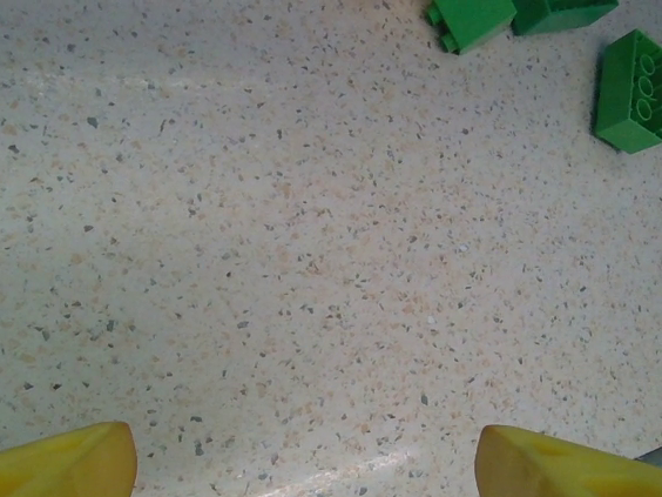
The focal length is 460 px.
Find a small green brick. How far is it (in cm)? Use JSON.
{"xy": [630, 112], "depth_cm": 26.2}
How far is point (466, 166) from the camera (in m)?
0.232
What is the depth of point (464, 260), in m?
0.223
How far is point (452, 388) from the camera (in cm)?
21.0
